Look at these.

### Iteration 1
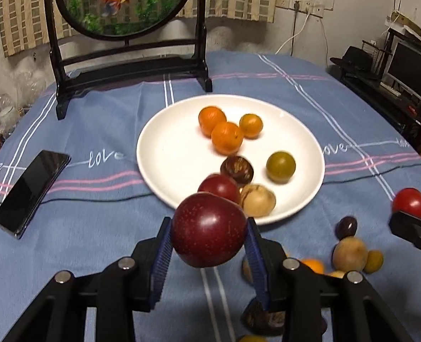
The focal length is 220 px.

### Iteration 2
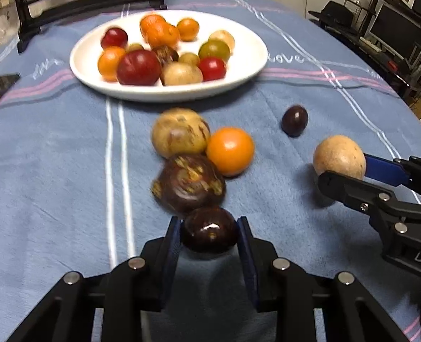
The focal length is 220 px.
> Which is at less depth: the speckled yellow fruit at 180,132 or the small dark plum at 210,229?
The small dark plum
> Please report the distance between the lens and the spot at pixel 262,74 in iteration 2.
About 263 millimetres
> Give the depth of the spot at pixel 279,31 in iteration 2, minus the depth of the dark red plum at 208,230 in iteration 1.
268 millimetres
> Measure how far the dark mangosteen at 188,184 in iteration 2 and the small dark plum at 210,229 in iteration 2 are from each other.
About 37 millimetres
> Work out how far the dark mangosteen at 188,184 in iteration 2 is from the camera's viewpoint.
About 134 millimetres
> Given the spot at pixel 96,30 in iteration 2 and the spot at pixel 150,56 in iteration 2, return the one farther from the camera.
The spot at pixel 96,30 in iteration 2
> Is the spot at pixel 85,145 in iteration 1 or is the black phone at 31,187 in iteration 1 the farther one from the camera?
The spot at pixel 85,145 in iteration 1
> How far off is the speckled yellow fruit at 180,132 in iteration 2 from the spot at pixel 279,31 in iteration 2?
About 367 millimetres
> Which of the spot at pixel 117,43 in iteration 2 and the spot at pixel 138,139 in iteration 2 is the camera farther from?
The spot at pixel 117,43 in iteration 2
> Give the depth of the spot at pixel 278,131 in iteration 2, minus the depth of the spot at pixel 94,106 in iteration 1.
-194 millimetres
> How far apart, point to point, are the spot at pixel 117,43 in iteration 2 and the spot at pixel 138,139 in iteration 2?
About 165 millimetres
